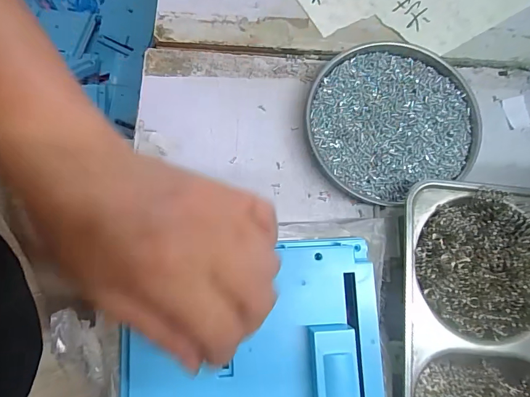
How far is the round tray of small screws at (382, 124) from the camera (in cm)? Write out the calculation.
Edges: (304, 121), (482, 122)
Physical size ≈ 14.6 cm
Apparent size = √((482 − 304)² + (122 − 121)²) = 178 px
Focal length ≈ 370 px
Distance = focal length × physical size ÷ apparent size = 370 × 14.6 ÷ 178 = 30.3 cm
